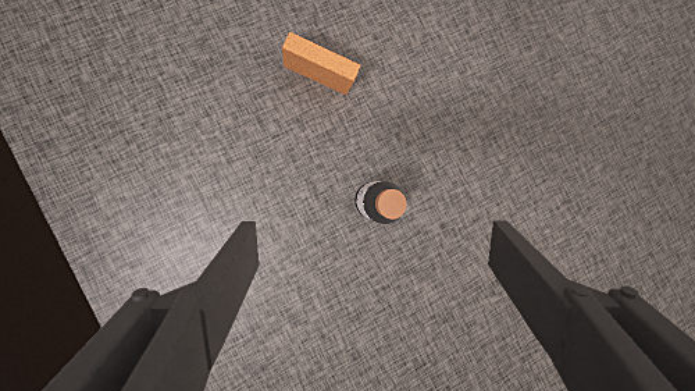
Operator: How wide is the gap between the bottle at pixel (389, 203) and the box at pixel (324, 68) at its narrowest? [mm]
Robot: 115
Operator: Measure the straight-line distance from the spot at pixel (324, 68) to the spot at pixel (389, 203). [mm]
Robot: 164
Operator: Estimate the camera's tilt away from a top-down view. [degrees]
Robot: 8
